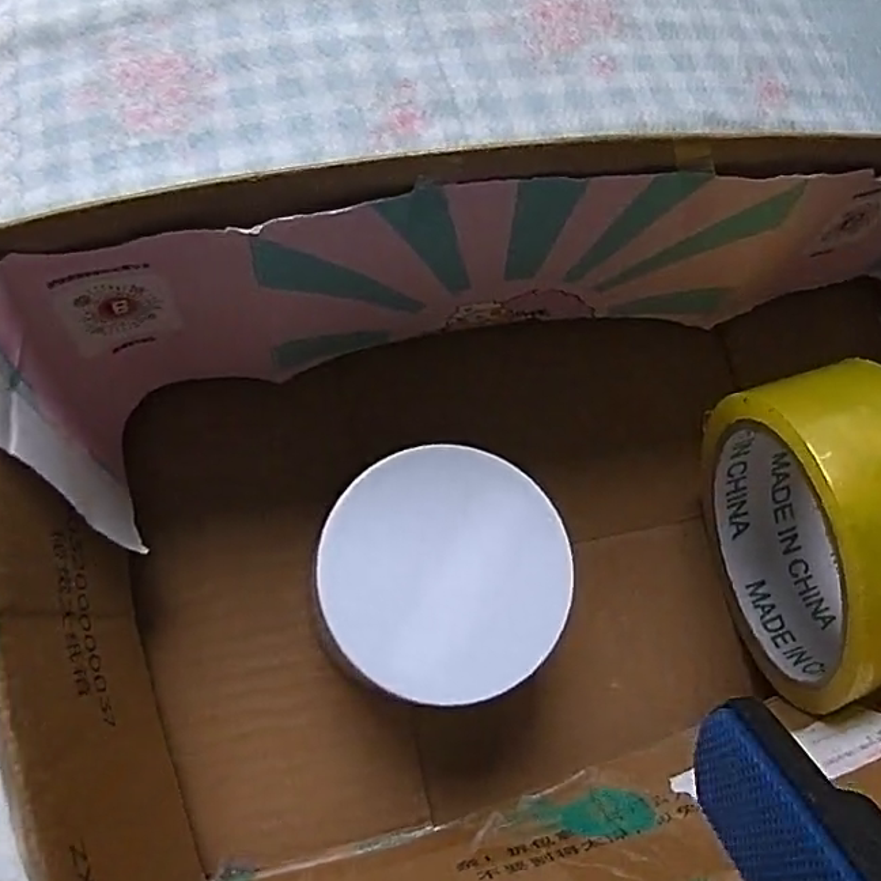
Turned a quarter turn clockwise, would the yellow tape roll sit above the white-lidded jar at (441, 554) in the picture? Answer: no
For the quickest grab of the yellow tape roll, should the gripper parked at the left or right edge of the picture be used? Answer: right
